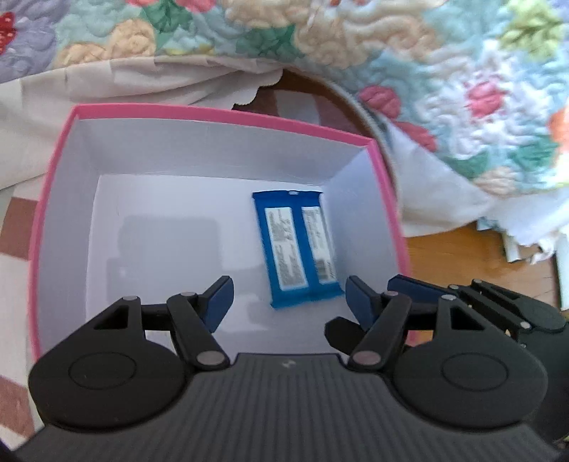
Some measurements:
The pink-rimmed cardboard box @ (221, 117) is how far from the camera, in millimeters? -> 200 millimeters.
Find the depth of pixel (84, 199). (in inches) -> 7.7 inches.
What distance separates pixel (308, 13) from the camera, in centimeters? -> 15.1 centimeters.
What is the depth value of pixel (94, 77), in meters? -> 0.176 meters.
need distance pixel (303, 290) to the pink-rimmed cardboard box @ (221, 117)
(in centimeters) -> 18.1 centimeters.
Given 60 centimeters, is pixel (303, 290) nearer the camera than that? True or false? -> True.
